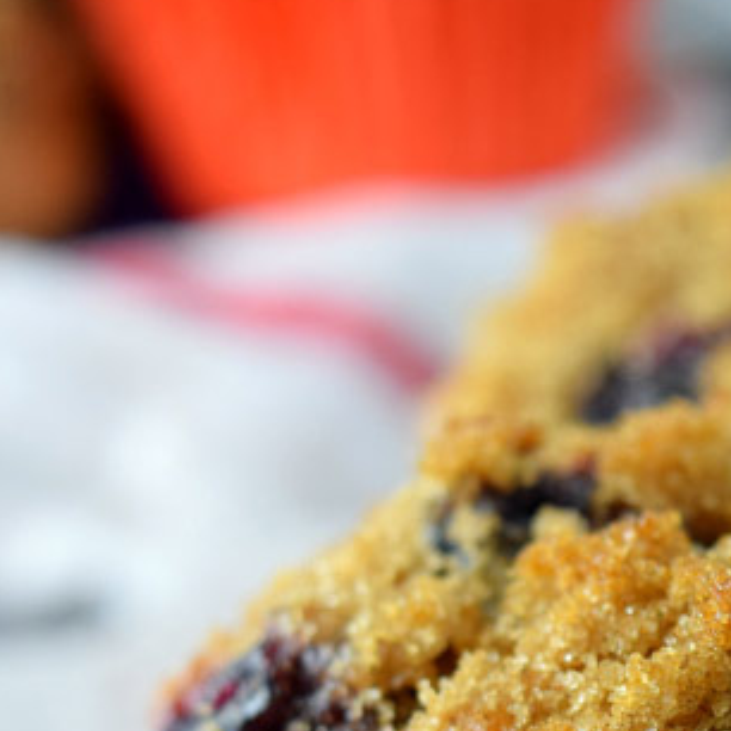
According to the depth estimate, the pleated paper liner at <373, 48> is 0.323 m from the camera.
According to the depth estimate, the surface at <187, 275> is 0.313 m from the camera.
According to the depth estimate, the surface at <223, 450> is 0.280 m from the camera.
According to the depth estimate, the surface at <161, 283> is 0.311 m from the camera.
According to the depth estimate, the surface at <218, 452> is 0.280 m from the camera.
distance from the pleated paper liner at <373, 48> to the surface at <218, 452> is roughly 0.069 m
